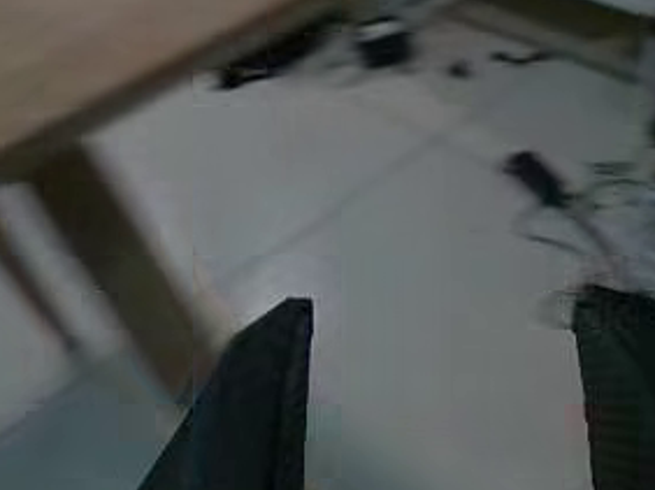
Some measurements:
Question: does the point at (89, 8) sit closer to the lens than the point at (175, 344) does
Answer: Yes

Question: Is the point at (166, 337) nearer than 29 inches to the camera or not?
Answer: Yes

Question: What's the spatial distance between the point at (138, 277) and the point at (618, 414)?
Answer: 18 inches

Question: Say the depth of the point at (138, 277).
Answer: 21 inches

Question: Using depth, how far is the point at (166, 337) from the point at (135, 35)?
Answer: 8 inches

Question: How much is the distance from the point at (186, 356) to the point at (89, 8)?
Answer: 9 inches

